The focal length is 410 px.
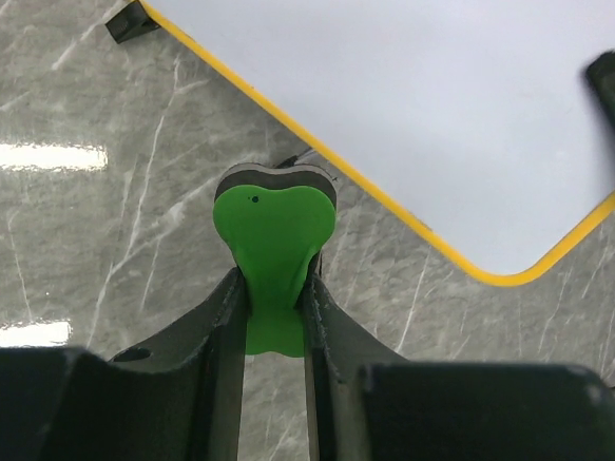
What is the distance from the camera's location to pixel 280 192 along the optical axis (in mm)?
120

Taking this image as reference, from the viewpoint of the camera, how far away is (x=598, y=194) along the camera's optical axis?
7.25 inches

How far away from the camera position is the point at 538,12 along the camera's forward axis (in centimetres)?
18.0

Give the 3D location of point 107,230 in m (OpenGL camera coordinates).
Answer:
(-0.149, 0.000, -0.302)

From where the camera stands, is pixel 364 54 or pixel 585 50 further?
pixel 364 54

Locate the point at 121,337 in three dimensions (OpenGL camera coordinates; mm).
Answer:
(-142, -82, -311)

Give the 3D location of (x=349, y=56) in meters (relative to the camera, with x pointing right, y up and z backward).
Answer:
(0.022, 0.091, -0.215)

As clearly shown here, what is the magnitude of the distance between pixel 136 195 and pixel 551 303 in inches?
19.84

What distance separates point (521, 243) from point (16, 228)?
12.36 inches

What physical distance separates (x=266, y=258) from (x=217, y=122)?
23.1 centimetres

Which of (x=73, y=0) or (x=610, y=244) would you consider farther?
(x=610, y=244)

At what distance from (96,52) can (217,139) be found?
0.106 meters

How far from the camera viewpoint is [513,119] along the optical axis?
0.194 m

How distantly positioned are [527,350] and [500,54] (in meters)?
0.438

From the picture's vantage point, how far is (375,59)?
211 millimetres

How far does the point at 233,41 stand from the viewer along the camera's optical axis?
24.2 centimetres

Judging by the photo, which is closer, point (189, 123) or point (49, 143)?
point (49, 143)

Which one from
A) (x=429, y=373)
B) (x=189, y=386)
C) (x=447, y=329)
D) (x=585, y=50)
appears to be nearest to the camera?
(x=429, y=373)

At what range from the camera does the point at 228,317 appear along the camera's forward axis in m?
0.103

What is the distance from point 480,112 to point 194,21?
17.8 centimetres

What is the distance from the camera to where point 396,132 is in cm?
21.6

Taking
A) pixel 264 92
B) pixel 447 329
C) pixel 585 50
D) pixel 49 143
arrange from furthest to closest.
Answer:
pixel 447 329, pixel 49 143, pixel 264 92, pixel 585 50

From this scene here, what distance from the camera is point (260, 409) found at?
1.196ft
